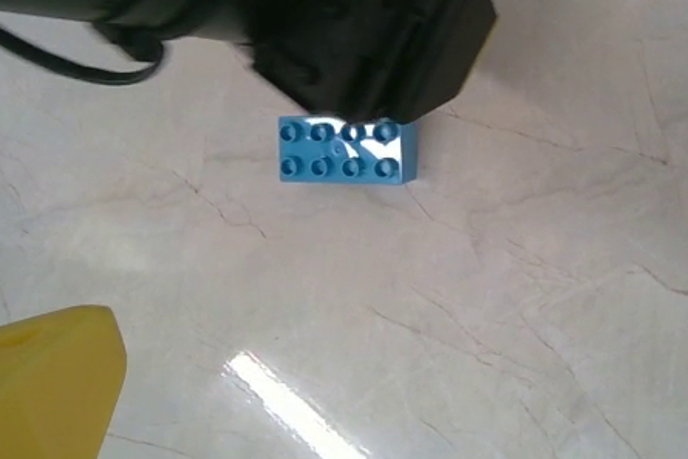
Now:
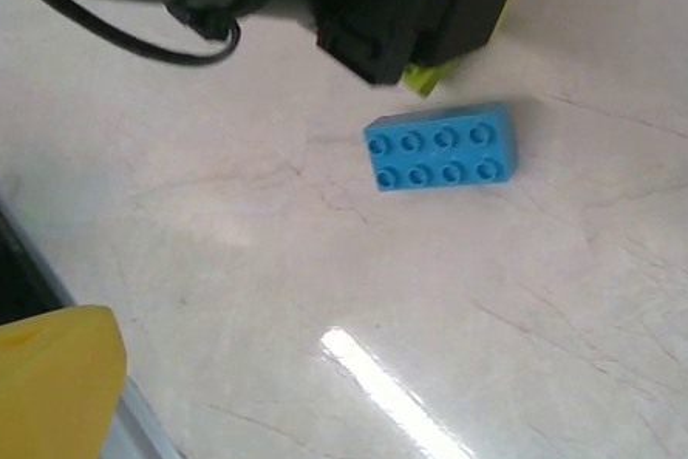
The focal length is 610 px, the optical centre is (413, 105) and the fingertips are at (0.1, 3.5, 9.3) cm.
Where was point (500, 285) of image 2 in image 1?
[393, 290]
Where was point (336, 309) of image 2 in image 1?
[235, 325]
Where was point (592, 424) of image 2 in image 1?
[479, 413]
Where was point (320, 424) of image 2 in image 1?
[220, 440]
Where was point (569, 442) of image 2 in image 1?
[458, 433]
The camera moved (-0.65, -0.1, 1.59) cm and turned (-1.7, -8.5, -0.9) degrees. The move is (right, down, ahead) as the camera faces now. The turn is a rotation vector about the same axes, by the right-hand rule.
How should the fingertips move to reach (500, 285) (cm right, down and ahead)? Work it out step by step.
In image 1: (393, 290)
Lens distortion: small
Without the rotation = (393, 290) rotated by (1.7, 8.5, 0.9) degrees = (481, 272)
Parallax in x = 481 − 500 = -19 px
Pixels from centre = 481 − 413 = 68 px
Depth = (focal length × move right − pixels from centre × move ahead) / parallax = (610 × (-0.65) − 68 × 1.59) / (-19) = (-396.5 − 108.12) / (-19) = -504.62 / (-19) = 26.6 cm
Right of the camera = (x − centre x) × depth / focal length = (500 − 413) × 26.6 / 610 = 3.8 cm
Down from the camera = (y − centre y) × depth / focal length = (285 − 105) × 26.6 / 610 = 7.8 cm
Offset = (right, down, depth) − fingertips = (3.8, 7.8, 26.6) − (0.1, 3.5, 9.3) = (3.7, 4.3, 17.3) cm
Between the fingers? no
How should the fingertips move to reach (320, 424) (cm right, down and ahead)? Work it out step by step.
In image 1: (220, 440)
Lens distortion: small, but there's too little parallax to triangulate reliably
Depth ≈ 28.0 cm
Right of the camera ≈ -4.3 cm
Down from the camera ≈ 14.8 cm
Offset = (right, down, depth) − fingertips = (-4.3, 14.8, 28.0) − (0.1, 3.5, 9.3) = (-4.4, 11.3, 18.7) cm
Between the fingers? no
